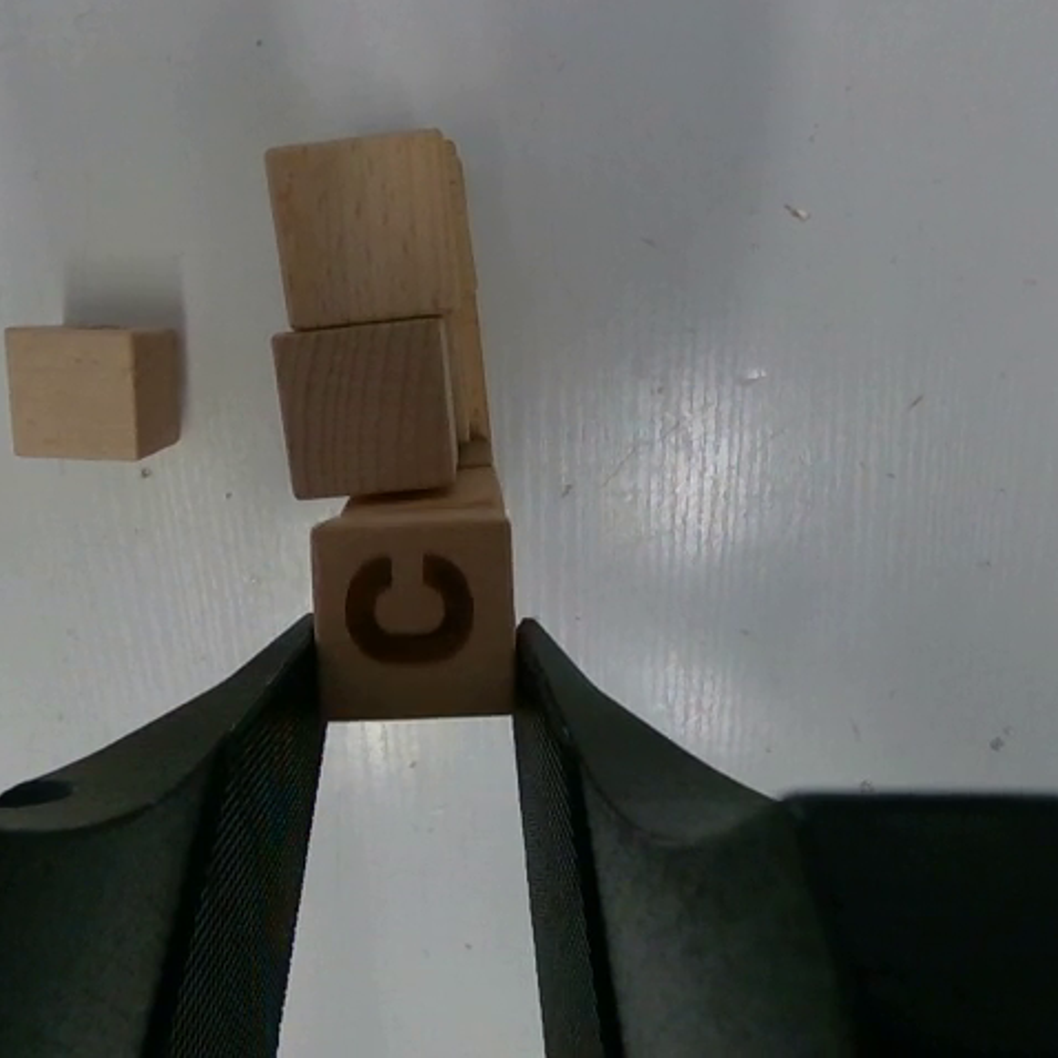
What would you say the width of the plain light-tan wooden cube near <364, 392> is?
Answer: 2.9 centimetres.
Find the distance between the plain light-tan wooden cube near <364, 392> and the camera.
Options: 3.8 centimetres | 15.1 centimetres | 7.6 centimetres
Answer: 15.1 centimetres
